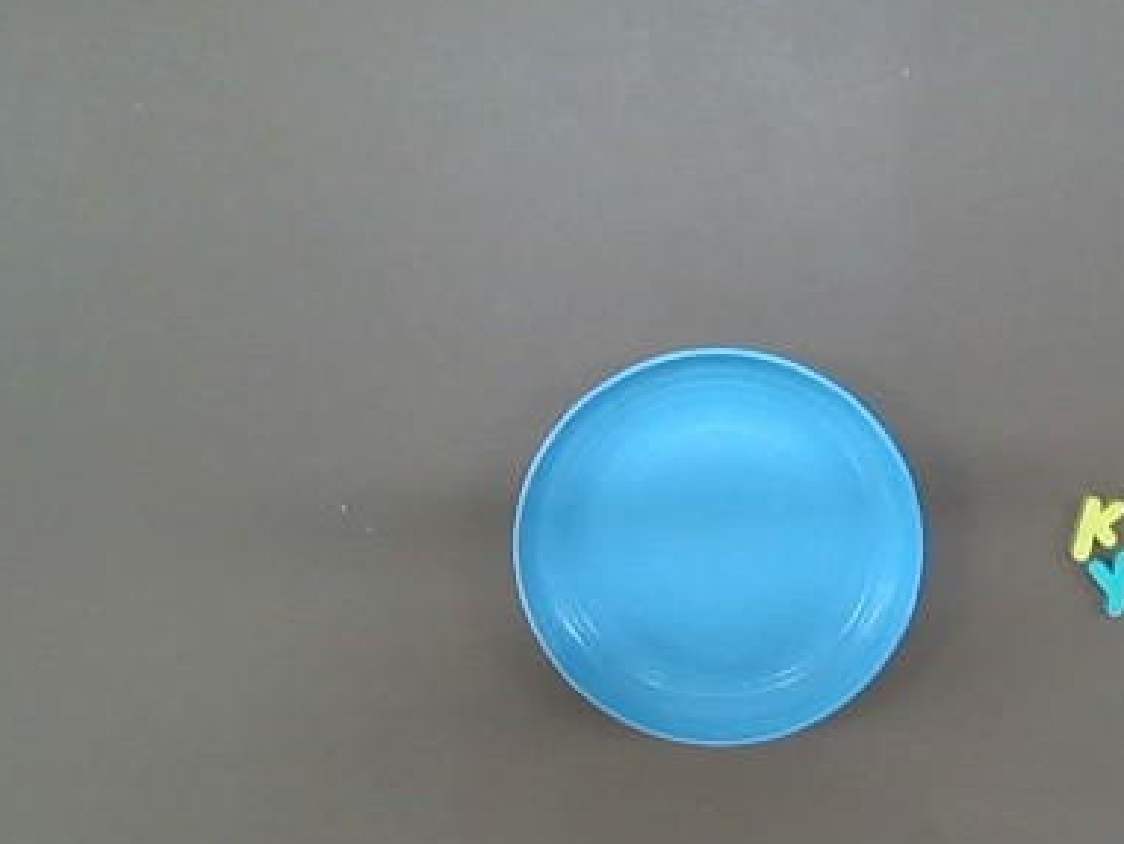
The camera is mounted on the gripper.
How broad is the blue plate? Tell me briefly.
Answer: Probably around 0.197m.
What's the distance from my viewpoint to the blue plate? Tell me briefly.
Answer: Depth: 0.571m.
